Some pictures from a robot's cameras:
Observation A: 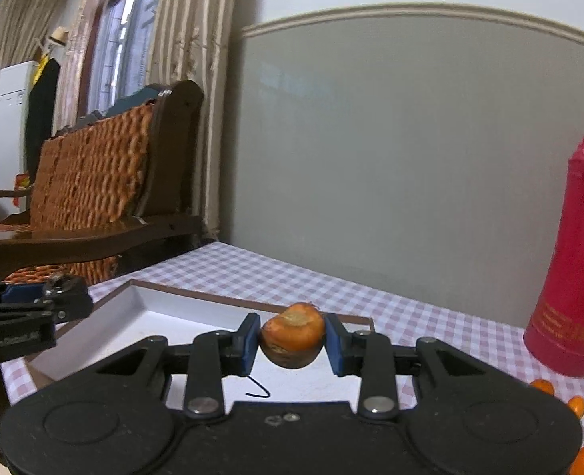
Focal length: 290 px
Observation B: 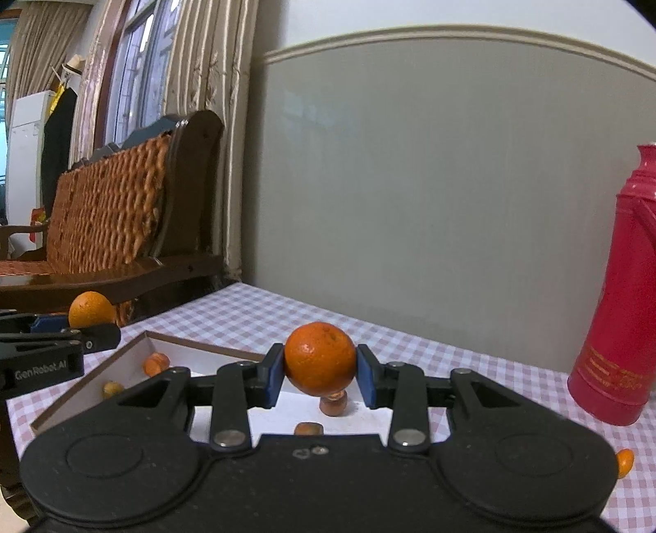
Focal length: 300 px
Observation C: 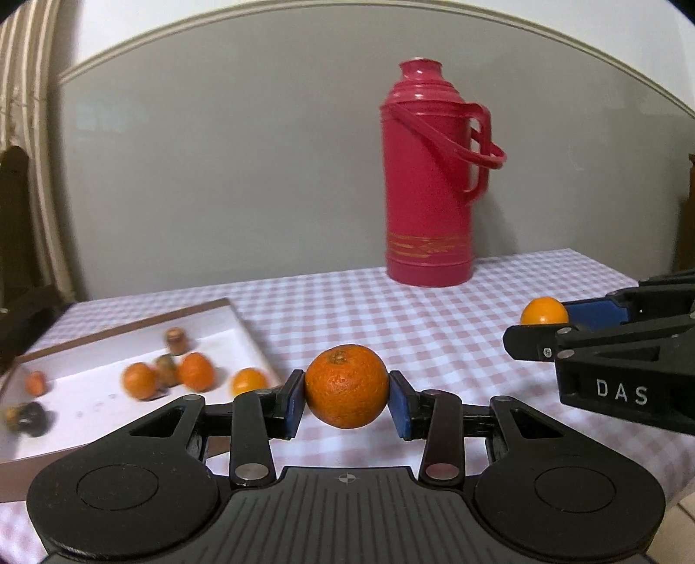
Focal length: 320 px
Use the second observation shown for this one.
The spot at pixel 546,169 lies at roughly fourteen inches from the camera.
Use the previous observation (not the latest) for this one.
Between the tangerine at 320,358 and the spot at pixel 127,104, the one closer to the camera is the tangerine at 320,358.
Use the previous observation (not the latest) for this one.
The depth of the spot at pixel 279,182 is twenty-five inches.
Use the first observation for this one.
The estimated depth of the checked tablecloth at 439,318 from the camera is seventeen inches.
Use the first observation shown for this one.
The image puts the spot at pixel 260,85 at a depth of twenty-five inches.
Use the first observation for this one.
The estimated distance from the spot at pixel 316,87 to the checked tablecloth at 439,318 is twenty inches.
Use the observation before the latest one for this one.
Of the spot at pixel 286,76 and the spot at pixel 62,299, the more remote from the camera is the spot at pixel 286,76.
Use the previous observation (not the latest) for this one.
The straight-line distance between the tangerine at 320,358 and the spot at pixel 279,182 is twenty-three inches.
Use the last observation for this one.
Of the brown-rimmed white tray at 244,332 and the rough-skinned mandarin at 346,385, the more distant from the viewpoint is the brown-rimmed white tray.
